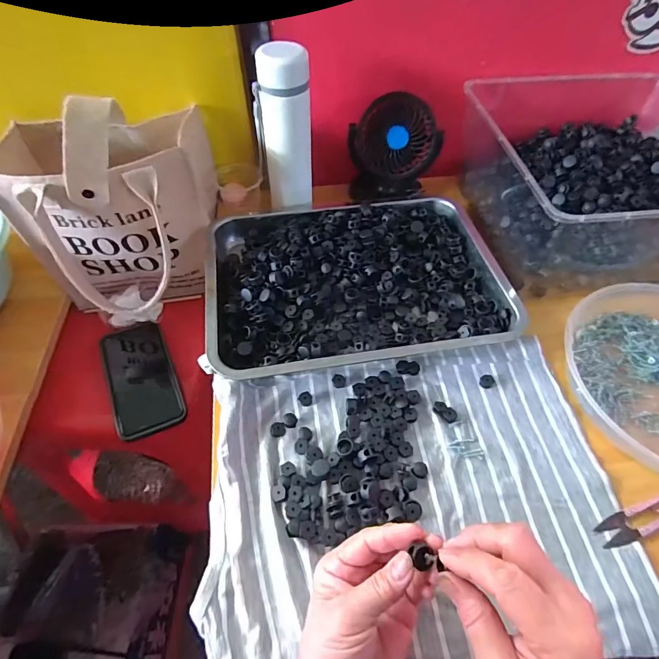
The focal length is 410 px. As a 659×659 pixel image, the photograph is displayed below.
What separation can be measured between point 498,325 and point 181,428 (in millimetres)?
444

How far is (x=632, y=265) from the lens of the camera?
511 mm

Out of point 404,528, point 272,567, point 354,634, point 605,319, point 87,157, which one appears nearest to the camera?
point 354,634

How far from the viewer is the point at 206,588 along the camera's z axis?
32.3 cm

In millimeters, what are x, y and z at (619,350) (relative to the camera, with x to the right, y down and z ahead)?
(321, 24, 453)

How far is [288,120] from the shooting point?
480mm

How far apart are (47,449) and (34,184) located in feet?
1.21

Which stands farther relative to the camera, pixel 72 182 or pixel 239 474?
pixel 72 182

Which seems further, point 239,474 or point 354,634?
point 239,474

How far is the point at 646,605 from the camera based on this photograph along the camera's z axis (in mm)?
321

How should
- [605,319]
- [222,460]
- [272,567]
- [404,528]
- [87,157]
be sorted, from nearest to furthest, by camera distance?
1. [404,528]
2. [272,567]
3. [222,460]
4. [87,157]
5. [605,319]

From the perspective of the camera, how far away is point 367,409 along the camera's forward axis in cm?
41.0

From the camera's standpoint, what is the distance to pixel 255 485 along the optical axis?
0.38 metres

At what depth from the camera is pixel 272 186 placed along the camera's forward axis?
0.57 m

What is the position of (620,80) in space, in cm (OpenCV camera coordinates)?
(40.9, -35.0, 57.6)

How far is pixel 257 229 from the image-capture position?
1.829 feet

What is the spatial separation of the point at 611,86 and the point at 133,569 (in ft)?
3.26

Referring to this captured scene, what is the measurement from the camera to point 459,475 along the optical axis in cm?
38.2

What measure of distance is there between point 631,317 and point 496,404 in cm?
20.6

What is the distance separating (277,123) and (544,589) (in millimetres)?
503

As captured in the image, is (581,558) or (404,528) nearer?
(404,528)

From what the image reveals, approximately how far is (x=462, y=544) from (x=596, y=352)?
0.30 meters

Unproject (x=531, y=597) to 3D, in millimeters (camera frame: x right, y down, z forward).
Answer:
(108, 144, 219)
